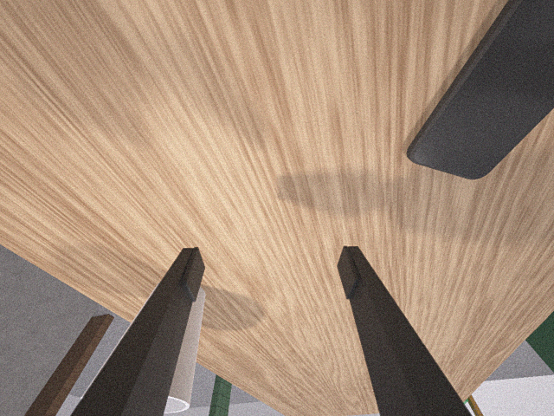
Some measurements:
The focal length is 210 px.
hey which is further back, the phone located at (493, 94) or pixel (260, 253)
pixel (260, 253)
Depth of pixel (468, 124) from the viewer? Answer in inches. A rough figure will do.
around 5 inches
What's the camera depth reading for pixel (3, 90)? Answer in inches. A rough figure will do.
around 5 inches
Who's farther from the camera here, pixel (98, 54) or pixel (455, 154)?
pixel (455, 154)
Is the separation between pixel (276, 152) and the camera under 10 inches?
yep
I need to know if pixel (402, 100) is closer than 2 inches to the camera.
nope
